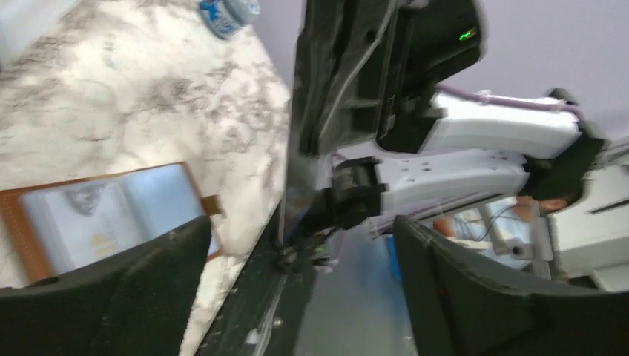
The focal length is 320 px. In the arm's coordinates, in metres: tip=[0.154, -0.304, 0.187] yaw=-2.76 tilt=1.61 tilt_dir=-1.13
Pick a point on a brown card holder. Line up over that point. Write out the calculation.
Brown card holder: at (22, 235)
Where the gripper would land: (79, 305)
Offset right in the image ~ -0.052 m
Offset up in the image ~ 0.024 m
Image right, in the arm's axes = (cos(yaw), sin(yaw)) = (cos(-2.76), sin(-2.76)) = (-0.928, -0.372)
Image up, in the arm's axes = (-sin(yaw), cos(yaw)) = (0.372, -0.928)
Move = offset right * image right + offset up * image up = -0.052 * (-0.928, -0.372) + 0.024 * (0.372, -0.928) = (0.057, -0.003) m
New position = tip + move = (0.154, -0.304) + (0.057, -0.003) = (0.211, -0.307) m
Length of the move = sqrt(0.057**2 + (-0.003)**2) = 0.057 m
Already lined up (within 0.02 m)? 0.057 >= 0.02, so no
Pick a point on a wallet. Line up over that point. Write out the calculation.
Wallet: at (77, 220)
Where the gripper would land: (79, 305)
Offset right in the image ~ -0.033 m
Offset up in the image ~ 0.044 m
Image right, in the arm's axes = (cos(yaw), sin(yaw)) = (cos(-2.76), sin(-2.76)) = (-0.928, -0.372)
Image up, in the arm's axes = (-sin(yaw), cos(yaw)) = (0.372, -0.928)
Move = offset right * image right + offset up * image up = -0.033 * (-0.928, -0.372) + 0.044 * (0.372, -0.928) = (0.047, -0.029) m
New position = tip + move = (0.154, -0.304) + (0.047, -0.029) = (0.201, -0.333) m
Length of the move = sqrt(0.047**2 + (-0.029)**2) = 0.055 m
Already lined up (within 0.02 m)? 0.055 >= 0.02, so no
